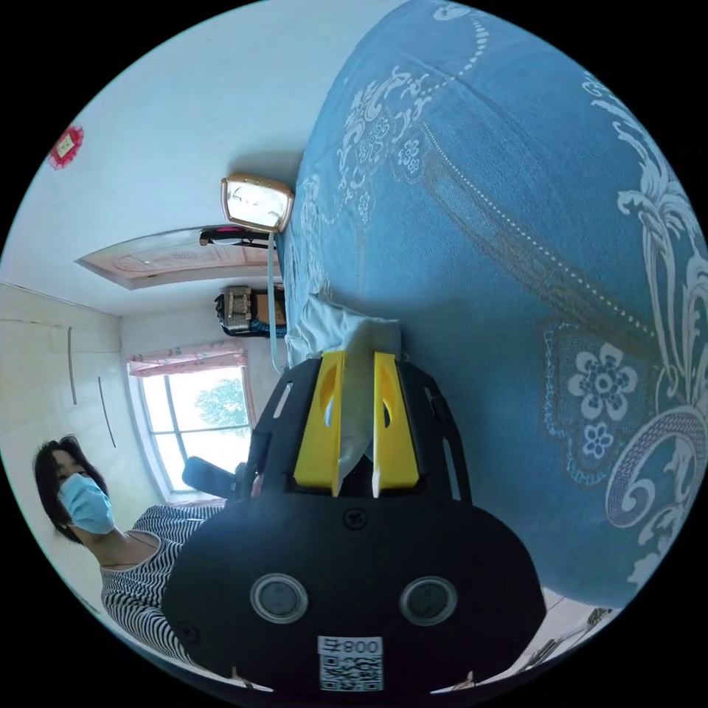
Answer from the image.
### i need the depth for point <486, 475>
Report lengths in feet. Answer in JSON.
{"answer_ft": 0.6}

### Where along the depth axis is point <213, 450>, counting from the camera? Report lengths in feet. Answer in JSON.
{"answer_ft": 13.1}

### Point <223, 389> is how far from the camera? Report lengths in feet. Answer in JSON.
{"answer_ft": 13.0}

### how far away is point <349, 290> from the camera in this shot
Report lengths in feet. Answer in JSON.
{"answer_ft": 1.5}

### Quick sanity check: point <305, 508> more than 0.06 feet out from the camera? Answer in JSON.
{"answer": true}

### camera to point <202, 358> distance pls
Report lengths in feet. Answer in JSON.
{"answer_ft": 11.8}

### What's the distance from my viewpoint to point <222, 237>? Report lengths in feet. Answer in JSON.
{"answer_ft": 4.7}

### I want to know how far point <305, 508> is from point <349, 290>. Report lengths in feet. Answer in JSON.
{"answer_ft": 1.5}

